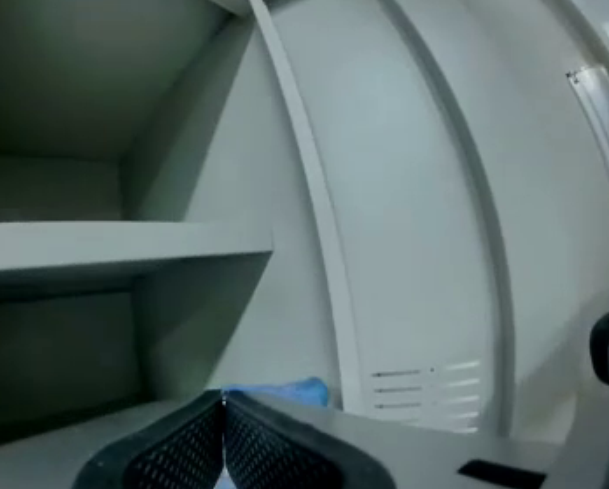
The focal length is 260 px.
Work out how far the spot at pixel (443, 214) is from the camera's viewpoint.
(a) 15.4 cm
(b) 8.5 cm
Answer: a
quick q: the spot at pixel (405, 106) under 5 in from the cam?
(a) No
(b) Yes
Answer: a
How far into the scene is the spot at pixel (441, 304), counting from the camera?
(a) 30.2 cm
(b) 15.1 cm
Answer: b
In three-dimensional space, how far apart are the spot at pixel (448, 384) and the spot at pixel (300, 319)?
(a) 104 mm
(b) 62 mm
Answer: a
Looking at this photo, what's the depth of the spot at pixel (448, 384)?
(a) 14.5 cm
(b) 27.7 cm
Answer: a
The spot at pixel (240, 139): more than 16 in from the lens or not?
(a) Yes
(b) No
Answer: b
